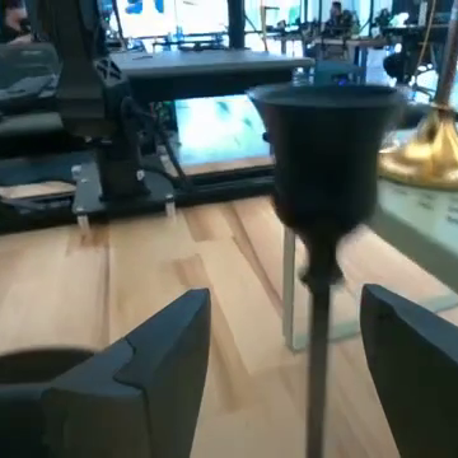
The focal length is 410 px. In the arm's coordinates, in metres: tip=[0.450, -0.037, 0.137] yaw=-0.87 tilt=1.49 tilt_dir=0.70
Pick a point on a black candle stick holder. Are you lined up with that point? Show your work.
Black candle stick holder: pixel (321, 191)
Going straight down, the gripper lands at: (290, 300)
Gap right in the image ≈ 0.005 m
Gap up in the image ≈ -0.012 m (as if seen from straight overhead; perspective puts the point's pixel above the landing spot)
Image right, in the arm's axes = (cos(yaw), sin(yaw)) = (cos(-0.87), sin(-0.87)) = (0.645, -0.764)
Image up, in the arm's axes = (-sin(yaw), cos(yaw)) = (0.764, 0.645)
Move = gap right * image right + gap up * image up = 0.005 * (0.645, -0.764) + (-0.012) * (0.764, 0.645) = (-0.006, -0.012) m
Goal = tip + move = (0.450, -0.037) + (-0.006, -0.012) = (0.444, -0.049) m
Length of the move = sqrt((-0.006)^2 + (-0.012)^2) = 0.013 m
Lined up (within 0.02 m)? 0.013 < 0.02, so yes
